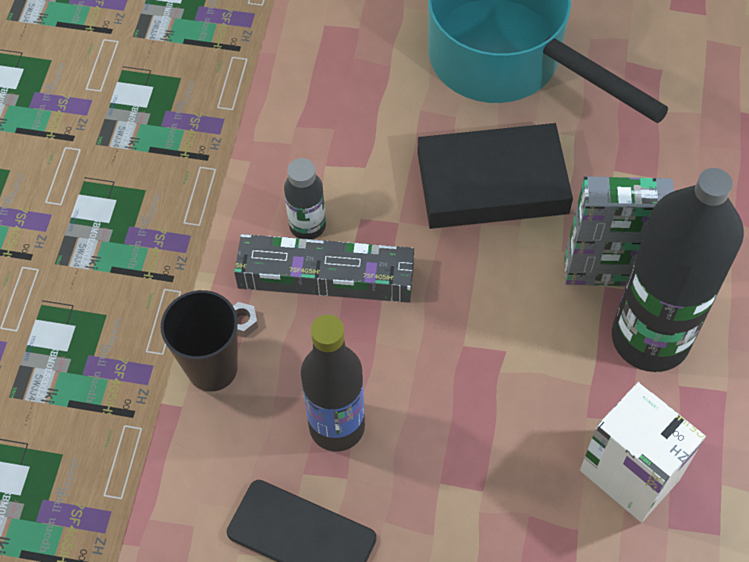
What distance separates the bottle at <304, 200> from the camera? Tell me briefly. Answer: Somewhere near 1.38 m.
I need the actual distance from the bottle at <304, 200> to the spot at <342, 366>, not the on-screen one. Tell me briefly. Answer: I get 0.26 m.
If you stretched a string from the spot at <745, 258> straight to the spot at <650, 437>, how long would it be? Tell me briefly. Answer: They're about 0.33 m apart.
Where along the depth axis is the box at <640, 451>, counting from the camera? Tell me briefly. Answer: Its depth is about 1.19 m.
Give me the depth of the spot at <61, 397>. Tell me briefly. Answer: Approximately 2.12 m.
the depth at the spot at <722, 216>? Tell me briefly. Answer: 1.13 m from the camera.
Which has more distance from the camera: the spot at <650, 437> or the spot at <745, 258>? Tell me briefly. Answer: The spot at <745, 258>, I'd say.
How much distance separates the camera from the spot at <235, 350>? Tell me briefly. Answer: I'd estimate 1.31 m.
